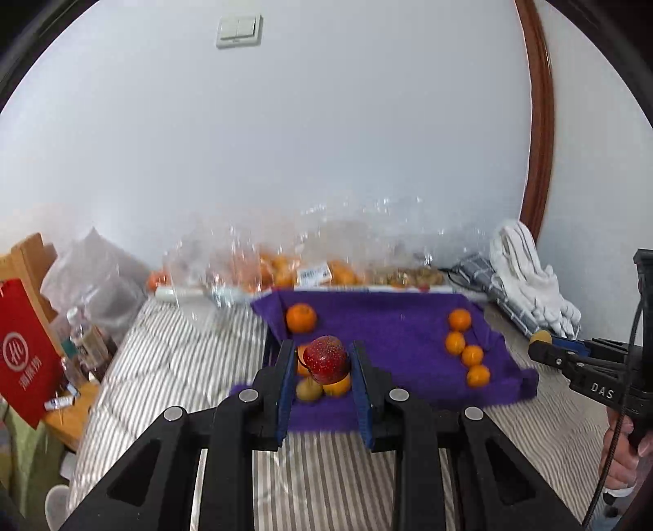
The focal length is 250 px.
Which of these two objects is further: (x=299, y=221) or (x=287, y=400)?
(x=299, y=221)

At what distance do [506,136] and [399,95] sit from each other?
1.100 feet

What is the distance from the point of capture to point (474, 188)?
511 millimetres

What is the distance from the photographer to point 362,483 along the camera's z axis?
0.175 metres

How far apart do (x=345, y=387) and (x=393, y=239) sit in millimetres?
312

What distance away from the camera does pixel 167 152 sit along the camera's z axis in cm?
38.4

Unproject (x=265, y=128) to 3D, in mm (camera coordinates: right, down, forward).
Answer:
(-108, -291, 400)

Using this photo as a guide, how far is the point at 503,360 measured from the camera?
0.904 ft

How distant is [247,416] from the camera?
69 millimetres

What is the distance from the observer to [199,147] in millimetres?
394

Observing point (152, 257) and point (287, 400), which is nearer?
point (287, 400)

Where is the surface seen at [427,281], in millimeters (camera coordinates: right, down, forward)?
(206, -3, 470)

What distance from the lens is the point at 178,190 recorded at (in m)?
0.427

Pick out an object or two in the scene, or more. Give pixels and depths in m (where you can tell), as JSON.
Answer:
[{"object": "purple towel", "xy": [388, 327], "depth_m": 0.367}, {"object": "small red fruit", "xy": [325, 360], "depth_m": 0.112}, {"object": "red bag", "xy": [25, 351]}, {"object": "kiwi", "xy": [308, 390], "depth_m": 0.242}, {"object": "striped bedcover", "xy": [172, 368], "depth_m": 0.273}]

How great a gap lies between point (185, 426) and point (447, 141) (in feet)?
2.037

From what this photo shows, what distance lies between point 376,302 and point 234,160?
371mm

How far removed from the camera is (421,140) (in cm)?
44.4

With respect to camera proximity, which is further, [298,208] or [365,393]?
[298,208]
